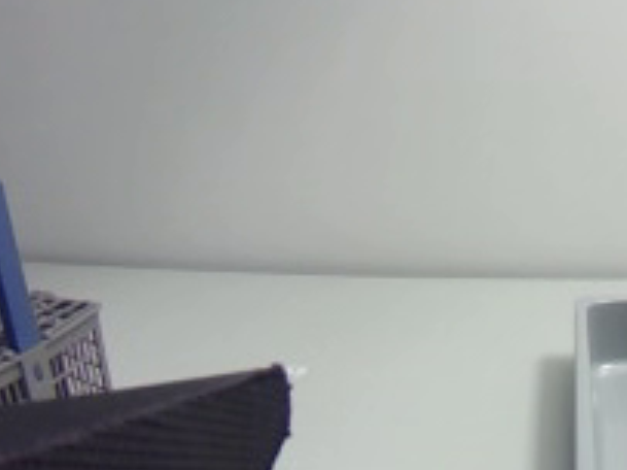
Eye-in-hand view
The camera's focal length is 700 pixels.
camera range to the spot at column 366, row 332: 26.3 inches
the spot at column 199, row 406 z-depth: 3.2 inches
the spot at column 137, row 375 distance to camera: 24.0 inches
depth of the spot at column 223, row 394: 3.5 inches
